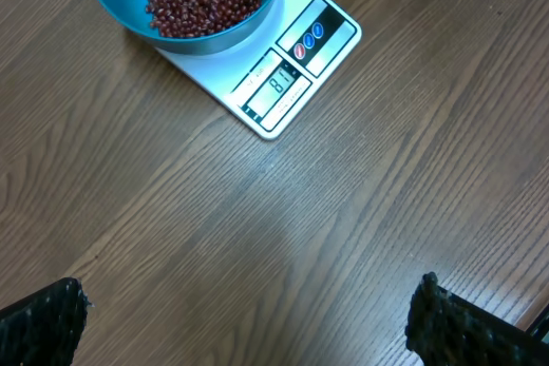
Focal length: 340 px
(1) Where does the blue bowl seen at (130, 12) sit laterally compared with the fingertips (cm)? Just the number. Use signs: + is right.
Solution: -11.1
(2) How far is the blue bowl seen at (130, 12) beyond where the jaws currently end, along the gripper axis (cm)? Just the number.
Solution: 27.1
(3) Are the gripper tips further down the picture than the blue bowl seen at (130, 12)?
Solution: yes
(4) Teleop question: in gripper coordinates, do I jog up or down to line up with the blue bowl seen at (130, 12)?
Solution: up
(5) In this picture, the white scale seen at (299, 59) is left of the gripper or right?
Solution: right
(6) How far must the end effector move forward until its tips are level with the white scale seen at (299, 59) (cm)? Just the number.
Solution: 28.9
